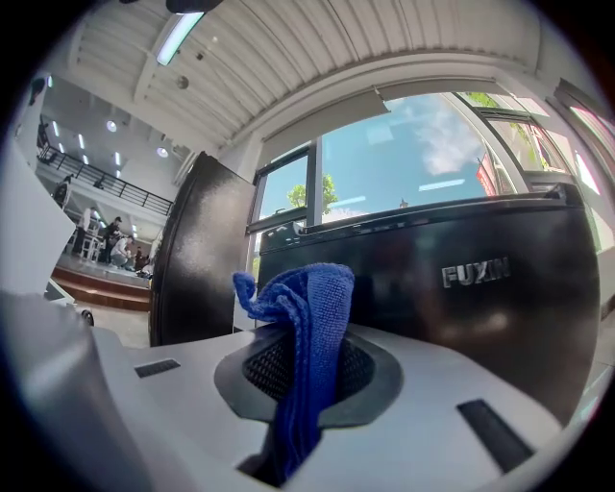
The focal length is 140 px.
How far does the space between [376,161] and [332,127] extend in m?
0.632

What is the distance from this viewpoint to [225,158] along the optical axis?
212.9 centimetres

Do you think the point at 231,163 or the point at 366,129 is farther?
the point at 231,163

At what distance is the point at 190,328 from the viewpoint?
0.506 m

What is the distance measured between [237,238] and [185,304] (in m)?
0.434

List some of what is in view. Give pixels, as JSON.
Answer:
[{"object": "blue cloth", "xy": [310, 312]}]

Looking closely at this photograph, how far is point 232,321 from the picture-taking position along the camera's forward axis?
2.254 ft

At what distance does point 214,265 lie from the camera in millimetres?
655

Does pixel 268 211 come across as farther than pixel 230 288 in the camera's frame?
Yes

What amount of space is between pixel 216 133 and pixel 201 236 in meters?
2.750

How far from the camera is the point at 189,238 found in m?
0.556

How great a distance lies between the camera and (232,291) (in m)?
0.718

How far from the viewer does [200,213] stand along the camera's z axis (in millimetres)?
603

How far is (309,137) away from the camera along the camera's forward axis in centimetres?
138.7

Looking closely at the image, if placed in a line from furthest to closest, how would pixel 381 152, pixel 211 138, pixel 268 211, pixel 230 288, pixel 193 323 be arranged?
pixel 211 138 → pixel 268 211 → pixel 381 152 → pixel 230 288 → pixel 193 323

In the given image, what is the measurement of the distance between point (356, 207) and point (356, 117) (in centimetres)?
99.7

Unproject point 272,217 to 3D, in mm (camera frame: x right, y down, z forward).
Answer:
(-395, -312, 1447)

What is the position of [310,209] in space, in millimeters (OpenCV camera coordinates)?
(1, -317, 1157)
